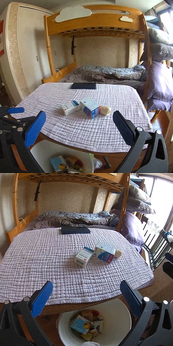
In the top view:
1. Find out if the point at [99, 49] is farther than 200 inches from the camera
No
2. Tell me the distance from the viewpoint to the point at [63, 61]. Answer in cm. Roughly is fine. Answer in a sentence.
Measured from the camera, the point at [63, 61] is 268 centimeters away.
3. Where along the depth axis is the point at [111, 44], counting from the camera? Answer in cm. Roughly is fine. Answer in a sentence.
The z-distance from the camera to the point at [111, 44] is 222 centimeters.
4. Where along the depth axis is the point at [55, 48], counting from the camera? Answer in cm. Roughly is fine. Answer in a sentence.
The point at [55, 48] appears at a camera distance of 216 centimeters.
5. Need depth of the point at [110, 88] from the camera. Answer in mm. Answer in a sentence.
Along the camera's viewing axis, the point at [110, 88] is 509 millimeters out.
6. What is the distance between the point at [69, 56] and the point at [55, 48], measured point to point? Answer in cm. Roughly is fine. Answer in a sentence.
The direct distance between the point at [69, 56] and the point at [55, 48] works out to 63 centimeters.
